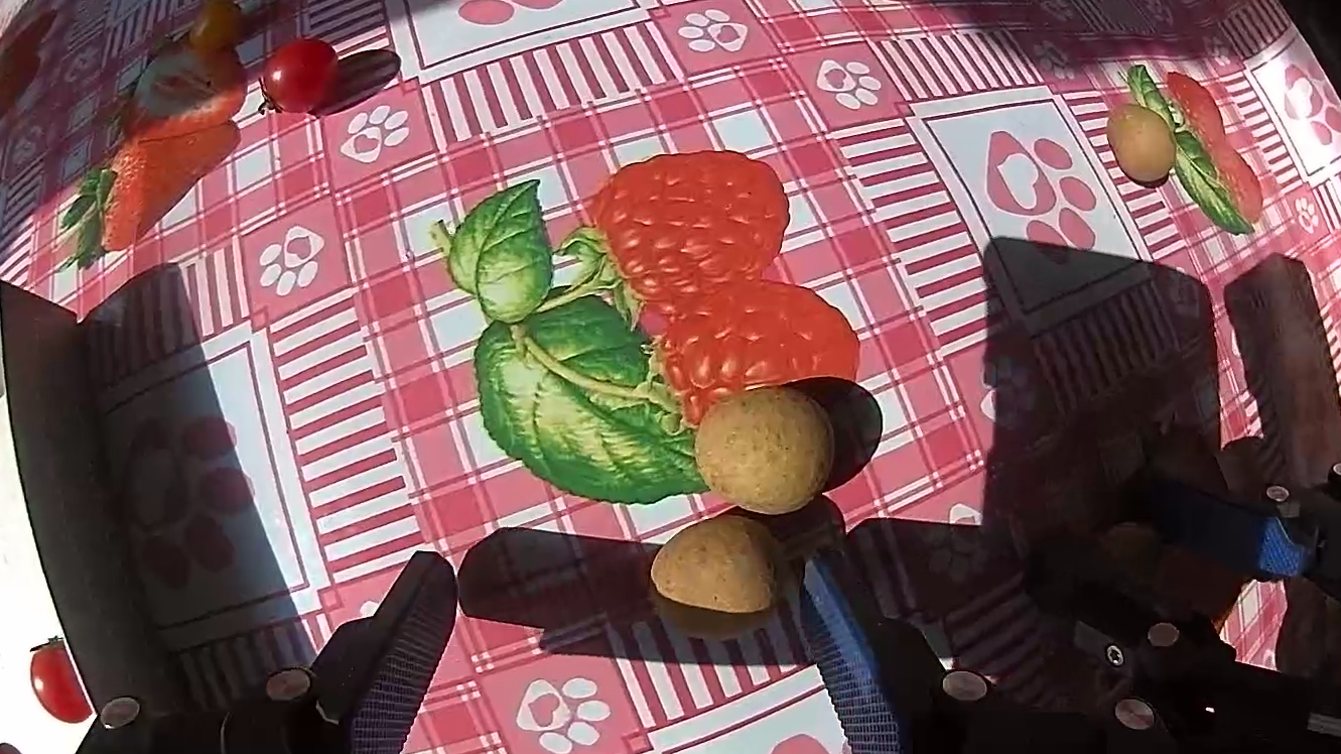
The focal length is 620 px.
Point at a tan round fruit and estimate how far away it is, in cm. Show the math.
Pixel: (763, 450)
Edge pixels: (695, 451), (833, 451)
Span in the image = 833 - 695 = 138 px
True span ≈ 2.6 cm
Distance = focal length * true span / span in the image = 620 * 2.6 / 138 = 11.7 cm
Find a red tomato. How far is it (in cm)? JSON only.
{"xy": [298, 77], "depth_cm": 13.2}
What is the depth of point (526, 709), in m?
0.120
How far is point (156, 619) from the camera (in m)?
0.119
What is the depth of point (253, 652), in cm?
12.0
